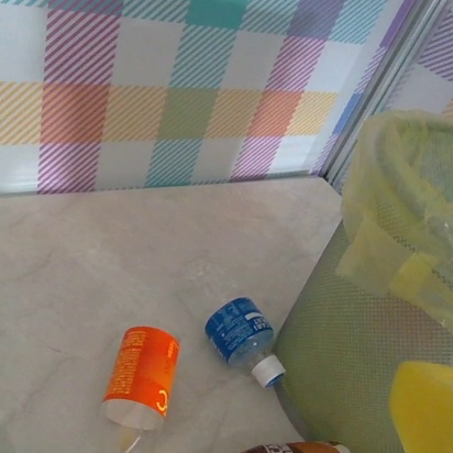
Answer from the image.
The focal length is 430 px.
> Could you tell me whether the red-and-yellow label at (146, 362) would fit into a gap 30mm wide? Reply YES or NO.
NO.
> What's the minimum gripper opening that fits around the blue bottle?
60mm.
> How long is the blue bottle please?
93mm.
> In the actual world, the blue bottle at (239, 331) is how far from the red-and-yellow label at (146, 362)?
111mm.
